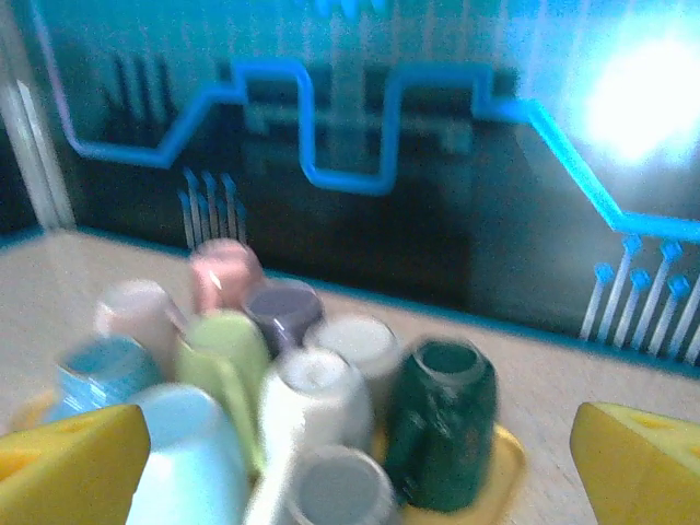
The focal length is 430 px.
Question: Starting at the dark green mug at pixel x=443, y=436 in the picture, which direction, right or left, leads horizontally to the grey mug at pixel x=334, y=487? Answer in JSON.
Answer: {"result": "left"}

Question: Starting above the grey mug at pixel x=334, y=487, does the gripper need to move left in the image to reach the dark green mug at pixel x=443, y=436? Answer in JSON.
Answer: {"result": "no"}

